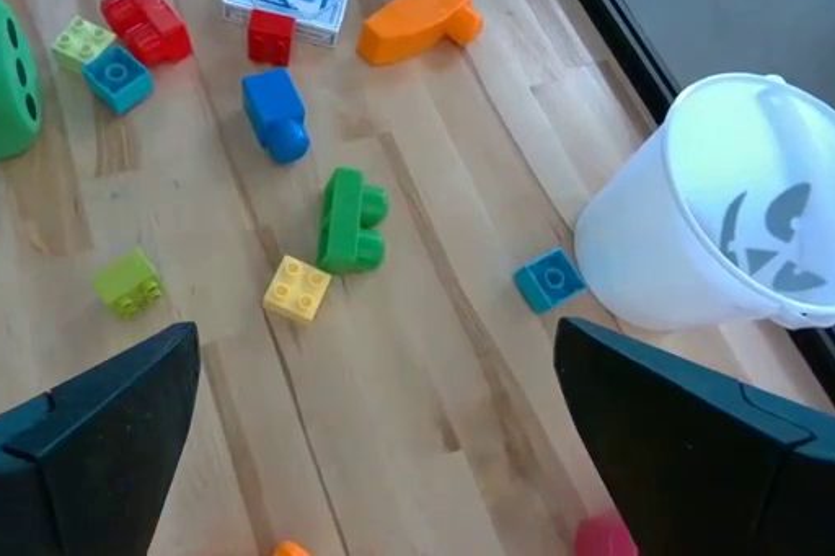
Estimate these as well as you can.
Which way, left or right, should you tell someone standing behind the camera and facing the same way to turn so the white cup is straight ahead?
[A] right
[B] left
A
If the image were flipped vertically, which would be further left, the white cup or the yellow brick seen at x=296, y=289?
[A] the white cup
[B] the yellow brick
B
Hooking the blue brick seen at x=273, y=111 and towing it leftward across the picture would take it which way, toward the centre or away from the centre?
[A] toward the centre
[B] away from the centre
B
